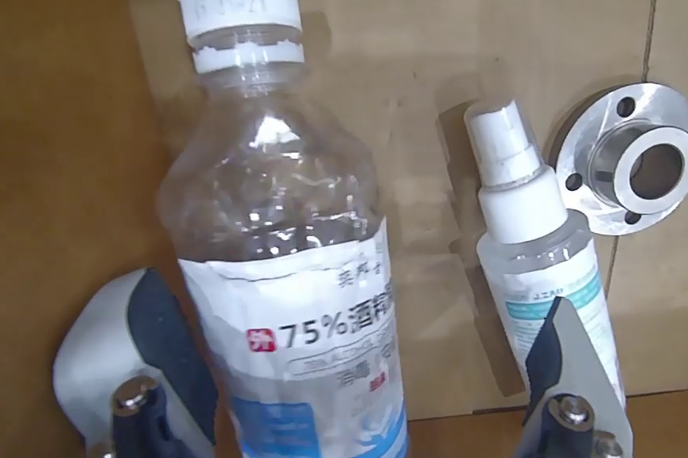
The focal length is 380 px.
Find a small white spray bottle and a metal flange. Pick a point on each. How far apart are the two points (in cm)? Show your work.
Small white spray bottle: at (535, 251), depth ≈ 14.3 cm
Metal flange: at (627, 164), depth ≈ 13.7 cm
Offset in the image plane ≈ 4.6 cm
Depth offset = 14.3 − 13.7 = 0.6 cm
Straight-line distance = √(offset in the image plane² + depth offset²) = √(4.6² + 0.6²) = 4.6 cm
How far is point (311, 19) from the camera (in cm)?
13.0
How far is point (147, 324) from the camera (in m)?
0.099
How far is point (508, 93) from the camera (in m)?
0.141
